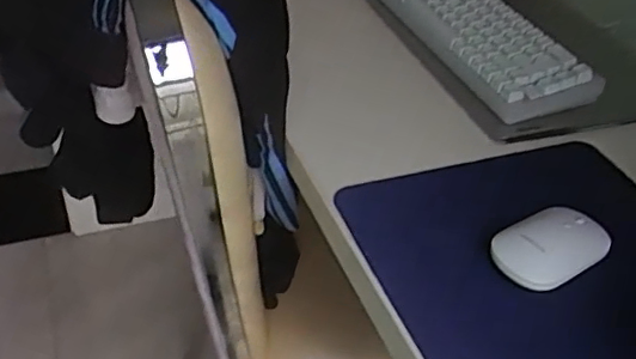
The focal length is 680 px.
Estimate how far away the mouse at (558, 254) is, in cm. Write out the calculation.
Edges: (502, 273), (600, 224)
Actual span ≈ 8.7 cm
Span in the image = √((600 − 502)² + (273 − 224)²) = 110 px
Distance from the camera = focal length × actual span ÷ span in the image = 680 × 8.7 ÷ 110 = 53.8 cm
